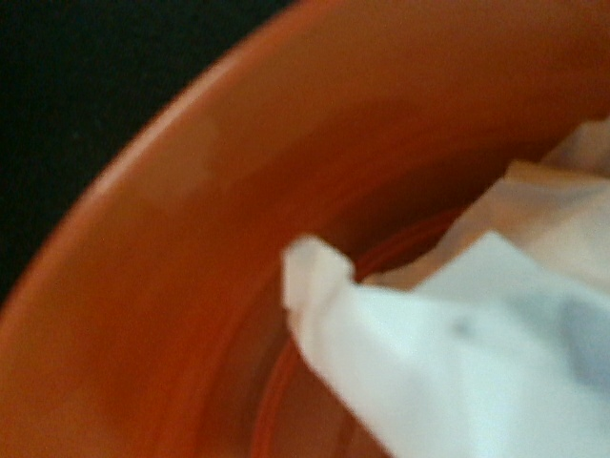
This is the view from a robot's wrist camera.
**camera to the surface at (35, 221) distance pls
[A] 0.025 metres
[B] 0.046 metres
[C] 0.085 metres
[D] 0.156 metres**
C

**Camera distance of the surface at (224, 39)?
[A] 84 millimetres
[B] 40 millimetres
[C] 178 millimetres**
A

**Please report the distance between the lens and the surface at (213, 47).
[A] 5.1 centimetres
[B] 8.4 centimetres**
B

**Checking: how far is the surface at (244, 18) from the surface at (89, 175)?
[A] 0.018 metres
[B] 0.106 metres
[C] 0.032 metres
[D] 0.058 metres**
C

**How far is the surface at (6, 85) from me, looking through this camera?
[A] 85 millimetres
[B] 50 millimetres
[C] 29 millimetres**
A

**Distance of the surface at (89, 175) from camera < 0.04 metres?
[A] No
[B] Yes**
A

